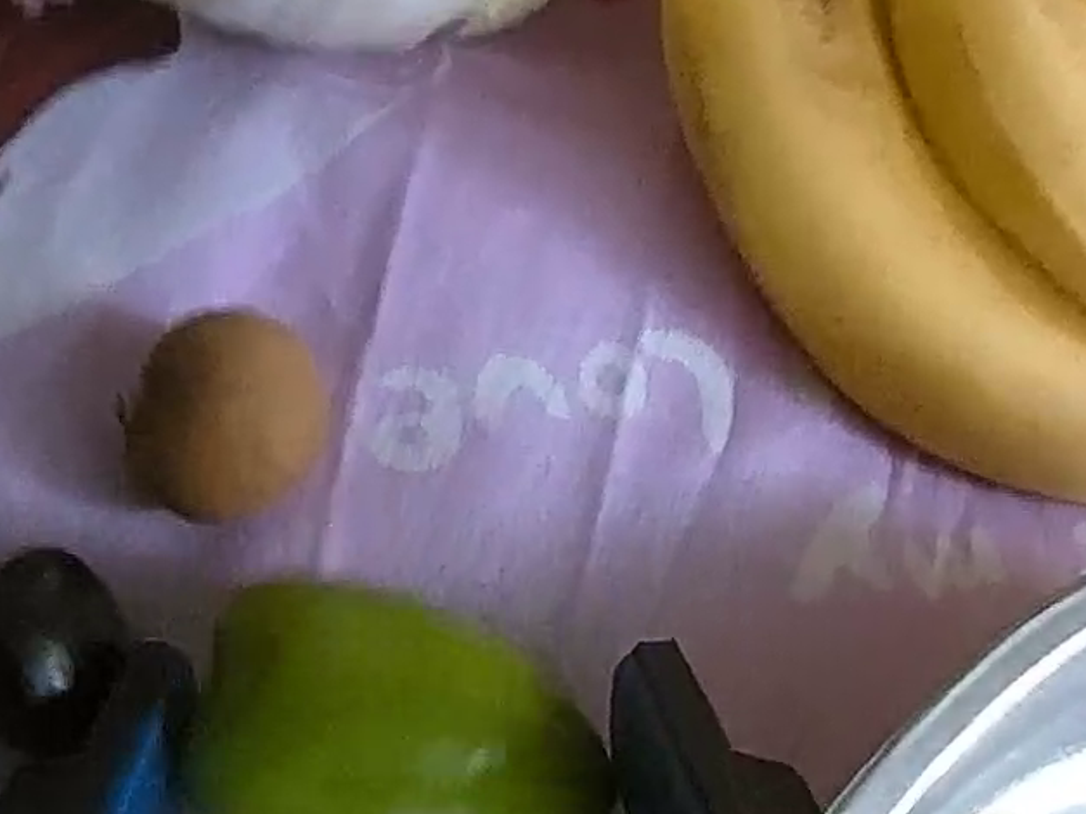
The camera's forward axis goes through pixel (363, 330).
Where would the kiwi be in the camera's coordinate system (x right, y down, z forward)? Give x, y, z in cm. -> (-1.9, 0.3, 12.6)
